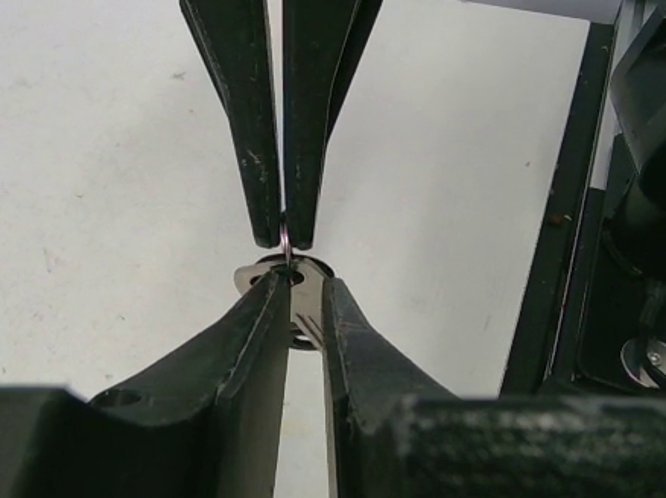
Seen from the camera, the surface at (139, 283) lies at a depth of 15.0 in.
Ranking the surface at (98, 55) and the surface at (210, 491) by depth, the farther comes out as the surface at (98, 55).
Taking depth into account, the surface at (20, 110) and the surface at (98, 55) are 3.5 in apart.
